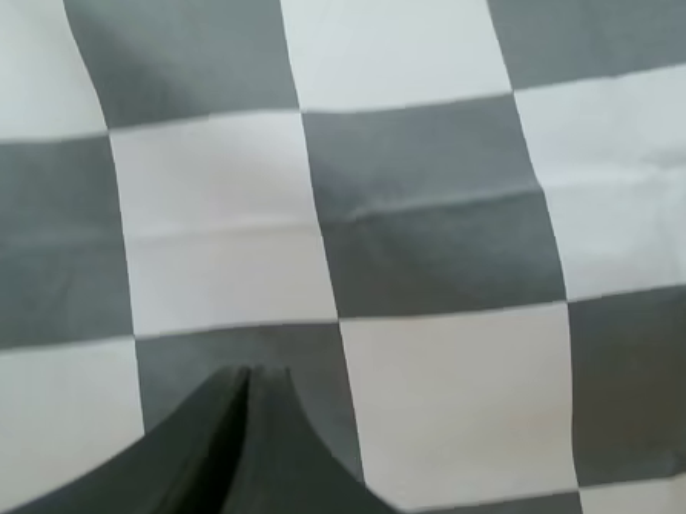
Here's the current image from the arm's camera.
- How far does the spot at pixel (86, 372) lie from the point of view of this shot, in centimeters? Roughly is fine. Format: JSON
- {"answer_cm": 44}
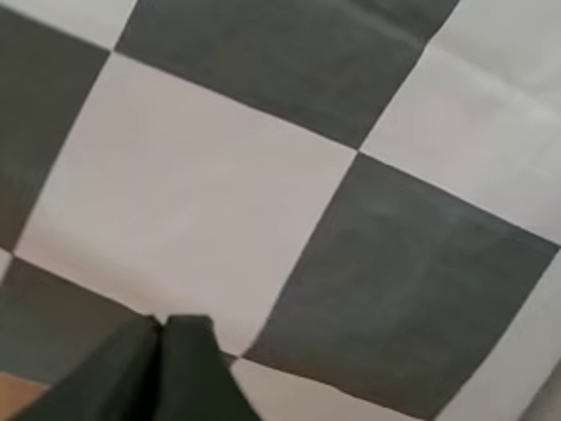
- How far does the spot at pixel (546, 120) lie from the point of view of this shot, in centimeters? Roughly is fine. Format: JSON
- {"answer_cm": 45}
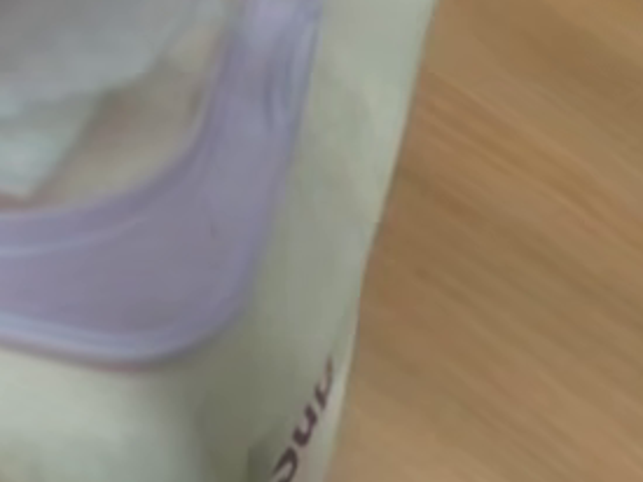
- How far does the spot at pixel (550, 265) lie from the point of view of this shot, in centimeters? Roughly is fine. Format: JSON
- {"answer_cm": 26}
